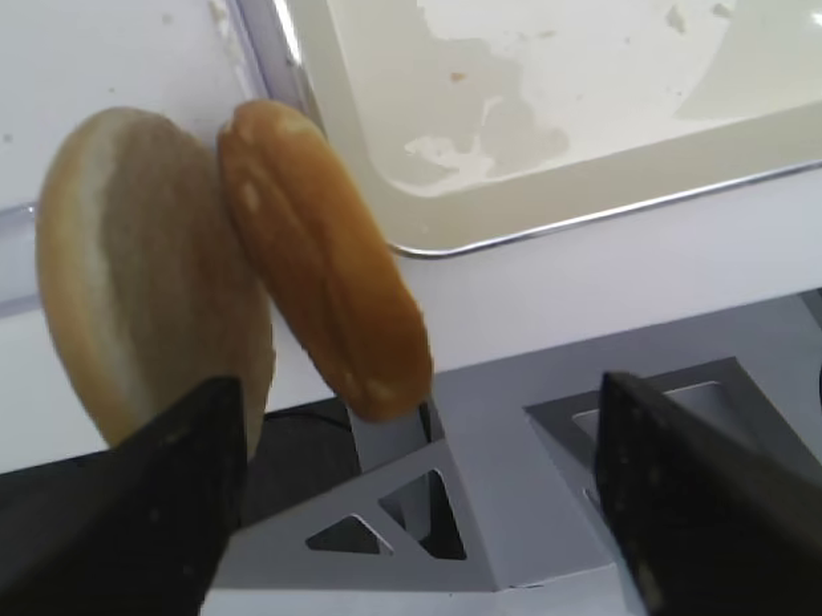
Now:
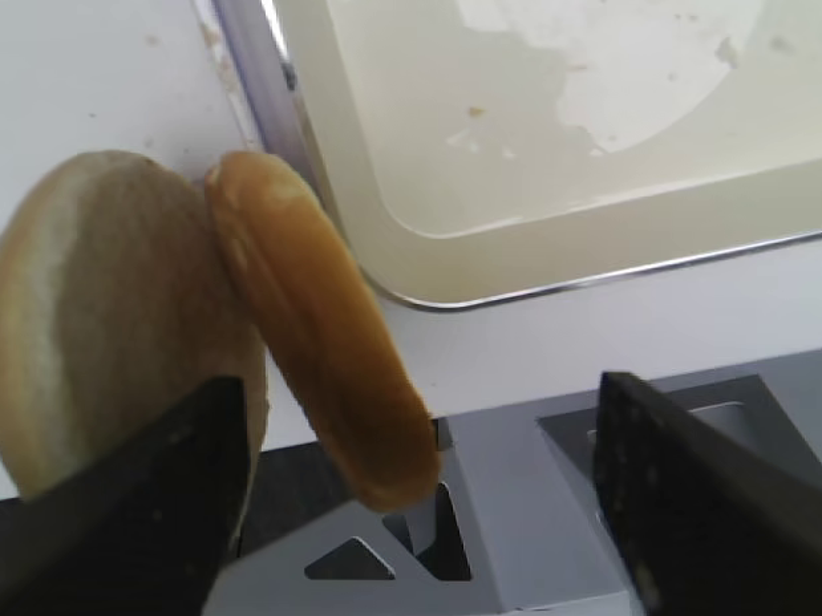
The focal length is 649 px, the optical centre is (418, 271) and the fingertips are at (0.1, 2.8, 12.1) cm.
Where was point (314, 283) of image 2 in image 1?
[322, 197]
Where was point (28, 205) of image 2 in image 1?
[72, 141]
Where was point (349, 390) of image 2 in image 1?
[356, 291]
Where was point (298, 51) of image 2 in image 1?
[297, 22]
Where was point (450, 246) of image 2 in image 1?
[436, 203]
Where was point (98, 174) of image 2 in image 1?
[129, 121]
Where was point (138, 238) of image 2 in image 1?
[162, 182]
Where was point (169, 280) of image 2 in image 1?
[188, 223]
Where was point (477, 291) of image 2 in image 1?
[462, 240]
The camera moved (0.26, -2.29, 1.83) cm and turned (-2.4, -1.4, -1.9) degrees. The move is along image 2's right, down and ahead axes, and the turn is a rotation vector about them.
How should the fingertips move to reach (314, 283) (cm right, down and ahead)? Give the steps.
In image 1: (322, 197)
Lens distortion: small
Without the rotation = (322, 197) rotated by (2.4, 1.4, 1.9) degrees = (341, 167)
Parallax in y = 167 − 283 = -116 px
Pixels from centre = 167 − 271 = -104 px
Depth = (focal length × move down − pixels from centre × move ahead) ÷ parallax = (649 × (-2.29) − (-104) × 1.83) ÷ (-116) = (-1486.21 − (-190.32)) ÷ (-116) = -1295.89 ÷ (-116) = 11.2 cm
Right of the camera = (x − centre x) × depth ÷ focal length = (314 − 418) × 11.2 ÷ 649 = -1.8 cm
Down from the camera = (y − centre y) × depth ÷ focal length = (283 − 271) × 11.2 ÷ 649 = 0.2 cm
From the fingertips = (right, down, depth) − fingertips = (-1.8, 0.2, 11.2) − (0.1, 2.8, 12.1) = (-1.9, -2.6, -0.9) cm
Would the fingertips close on that exact spot? no
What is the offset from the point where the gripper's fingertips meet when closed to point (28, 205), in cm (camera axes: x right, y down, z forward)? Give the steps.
In image 1: (72, 141)
Lens distortion: small
Without the rotation = (72, 141) rotated by (2.4, 1.4, 1.9) degrees = (94, 103)
Parallax in y = 103 − 205 = -102 px
Pixels from centre = 103 − 271 = -168 px
Depth = (focal length × move down − pixels from centre × move ahead) ÷ parallax = (649 × (-2.29) − (-168) × 1.83) ÷ (-102) = (-1486.21 − (-307.44)) ÷ (-102) = -1178.77 ÷ (-102) = 11.6 cm
Right of the camera = (x − centre x) × depth ÷ focal length = (28 − 418) × 11.6 ÷ 649 = -7.0 cm
Down from the camera = (y − centre y) × depth ÷ focal length = (205 − 271) × 11.6 ÷ 649 = -1.2 cm
From the fingertips = (right, down, depth) − fingertips = (-7.0, -1.2, 11.6) − (0.1, 2.8, 12.1) = (-7.1, -4.0, -0.5) cm
Would the fingertips close on that exact spot? no
